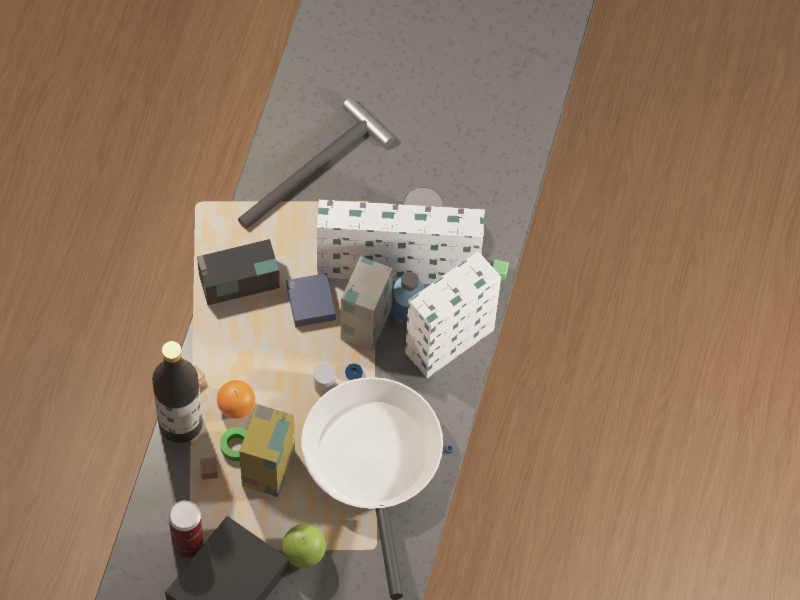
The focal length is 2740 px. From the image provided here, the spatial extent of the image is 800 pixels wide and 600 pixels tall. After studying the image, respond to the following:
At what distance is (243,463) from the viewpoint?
4.551 metres

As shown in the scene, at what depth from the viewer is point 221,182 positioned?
559.9 centimetres

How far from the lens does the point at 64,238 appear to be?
5535 millimetres

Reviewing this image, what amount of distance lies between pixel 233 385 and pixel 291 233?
339 mm

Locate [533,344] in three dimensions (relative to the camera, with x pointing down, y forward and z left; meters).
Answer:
(0.089, 5.459, -0.266)

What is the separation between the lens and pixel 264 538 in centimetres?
460.9

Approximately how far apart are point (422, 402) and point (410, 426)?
5.1cm

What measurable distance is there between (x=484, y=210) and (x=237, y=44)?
1.054 metres

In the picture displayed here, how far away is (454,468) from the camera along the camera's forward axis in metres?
4.672

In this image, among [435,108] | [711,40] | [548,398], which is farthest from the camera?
[711,40]

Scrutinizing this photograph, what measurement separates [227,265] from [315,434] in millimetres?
336

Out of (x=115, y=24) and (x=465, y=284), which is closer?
(x=465, y=284)

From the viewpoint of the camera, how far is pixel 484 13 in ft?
16.610

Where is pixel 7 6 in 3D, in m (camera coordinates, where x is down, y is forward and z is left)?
(-0.618, 5.766, 0.826)

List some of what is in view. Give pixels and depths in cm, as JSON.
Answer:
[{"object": "box", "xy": [267, 450], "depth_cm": 451.0}]

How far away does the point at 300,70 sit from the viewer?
5001 mm

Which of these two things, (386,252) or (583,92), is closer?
(386,252)

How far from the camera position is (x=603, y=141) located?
566.1cm
